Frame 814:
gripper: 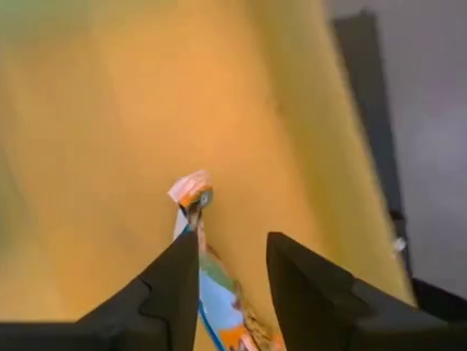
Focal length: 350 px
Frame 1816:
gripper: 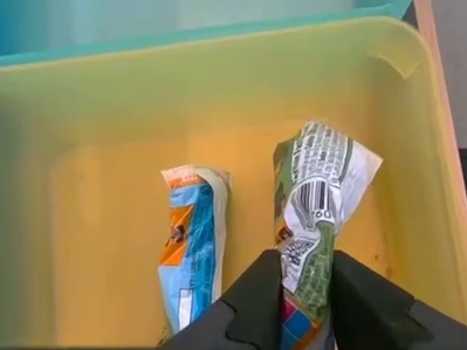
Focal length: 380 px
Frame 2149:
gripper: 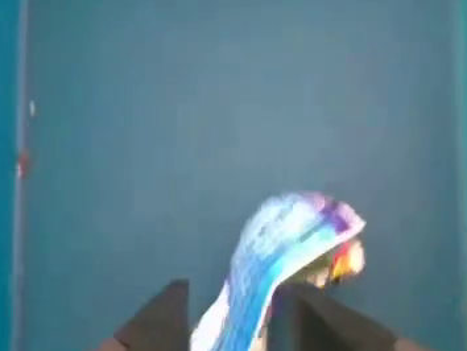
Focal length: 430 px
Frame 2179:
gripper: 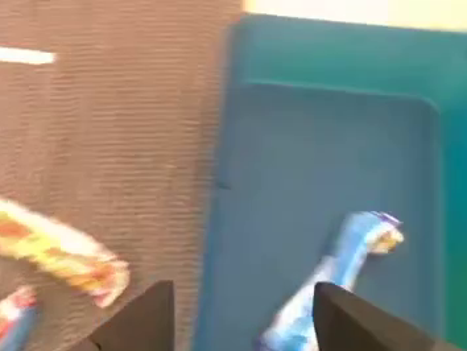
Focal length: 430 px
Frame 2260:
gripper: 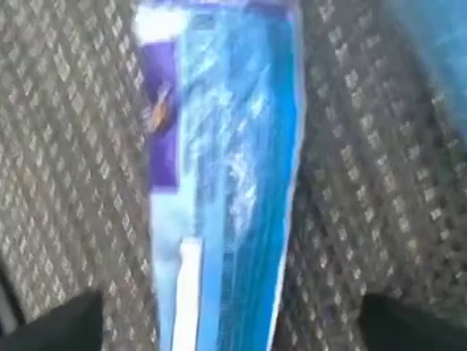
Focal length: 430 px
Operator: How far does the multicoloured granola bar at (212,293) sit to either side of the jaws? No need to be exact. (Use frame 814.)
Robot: 1 mm to the left
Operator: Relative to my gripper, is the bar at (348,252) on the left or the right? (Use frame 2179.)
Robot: Right
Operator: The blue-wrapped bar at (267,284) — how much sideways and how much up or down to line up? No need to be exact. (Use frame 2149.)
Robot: 9 mm to the right, 2 mm up
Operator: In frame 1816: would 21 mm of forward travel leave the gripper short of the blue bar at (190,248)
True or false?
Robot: True
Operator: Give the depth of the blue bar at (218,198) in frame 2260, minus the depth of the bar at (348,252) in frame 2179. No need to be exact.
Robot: -199 mm
